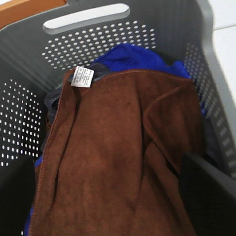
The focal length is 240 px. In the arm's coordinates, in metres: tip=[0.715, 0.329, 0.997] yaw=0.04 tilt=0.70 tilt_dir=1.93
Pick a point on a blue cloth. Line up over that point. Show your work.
Blue cloth: pixel (127, 56)
Spot straight below the gripper: (138, 177)
Error right in the picture ≈ -0.020 m
Error up in the picture ≈ 0.178 m
Picture right, in the arm's axes = (cos(yaw), sin(yaw)) = (cos(0.04), sin(0.04)) = (0.999, 0.040)
Picture up, in the arm's axes = (-sin(yaw), cos(yaw)) = (-0.040, 0.999)
Move = error right · picture right + error up · picture up = -0.020 · (0.999, 0.040) + 0.178 · (-0.040, 0.999) = (-0.027, 0.177) m
Target = tip + move = (0.715, 0.329) + (-0.027, 0.177) = (0.688, 0.506) m
Length of the move = √((-0.027)² + 0.177²) = 0.179 m
Already lined up (within 0.02 m)? 0.179 ≥ 0.02, so no
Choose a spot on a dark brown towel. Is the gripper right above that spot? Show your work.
Dark brown towel: pixel (117, 163)
Spot straight below the gripper: (138, 177)
Error right in the picture ≈ -0.023 m
Error up in the picture ≈ 0.015 m
Picture right, in the arm's axes = (cos(yaw), sin(yaw)) = (cos(0.04), sin(0.04)) = (0.999, 0.040)
Picture up, in the arm's axes = (-sin(yaw), cos(yaw)) = (-0.040, 0.999)
Move = error right · picture right + error up · picture up = -0.023 · (0.999, 0.040) + 0.015 · (-0.040, 0.999) = (-0.024, 0.014) m
Target = tip + move = (0.715, 0.329) + (-0.024, 0.014) = (0.691, 0.343) m
Length of the move = √((-0.024)² + 0.014²) = 0.028 m
Lined up (within 0.02 m)? 0.028 ≥ 0.02, so no
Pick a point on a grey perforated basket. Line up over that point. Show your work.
Grey perforated basket: pixel (14, 123)
Spot straight below the gripper: (138, 177)
Error right in the picture ≈ -0.168 m
Error up in the picture ≈ 0.069 m
Picture right, in the arm's axes = (cos(yaw), sin(yaw)) = (cos(0.04), sin(0.04)) = (0.999, 0.040)
Picture up, in the arm's axes = (-sin(yaw), cos(yaw)) = (-0.040, 0.999)
Move = error right · picture right + error up · picture up = -0.168 · (0.999, 0.040) + 0.069 · (-0.040, 0.999) = (-0.171, 0.062) m
Target = tip + move = (0.715, 0.329) + (-0.171, 0.062) = (0.544, 0.391) m
Length of the move = √((-0.171)² + 0.062²) = 0.182 m
Already lined up (within 0.02 m)? 0.182 ≥ 0.02, so no
